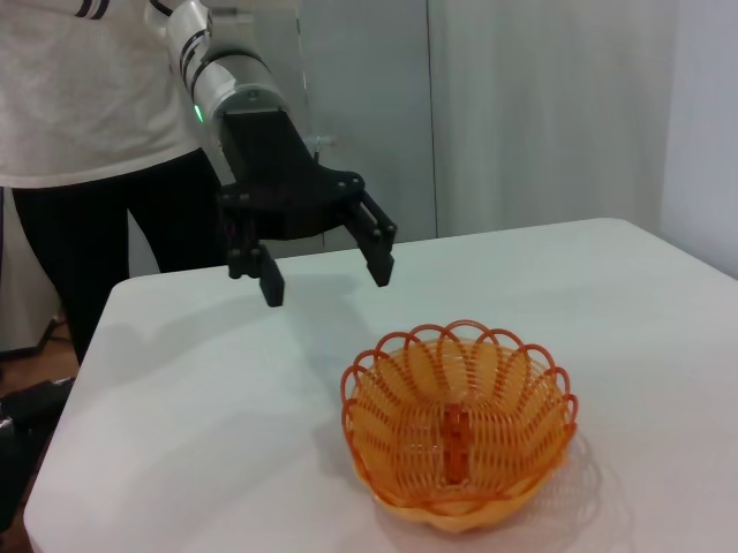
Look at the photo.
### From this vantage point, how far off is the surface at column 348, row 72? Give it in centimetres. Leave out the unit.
184.5

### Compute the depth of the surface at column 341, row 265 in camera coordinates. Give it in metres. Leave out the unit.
0.756

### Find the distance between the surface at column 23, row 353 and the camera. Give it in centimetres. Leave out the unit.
215.6

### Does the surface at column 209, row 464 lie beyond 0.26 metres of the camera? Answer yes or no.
Yes.

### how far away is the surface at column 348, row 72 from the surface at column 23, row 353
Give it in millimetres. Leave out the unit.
1306

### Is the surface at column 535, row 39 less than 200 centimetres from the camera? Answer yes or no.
Yes.

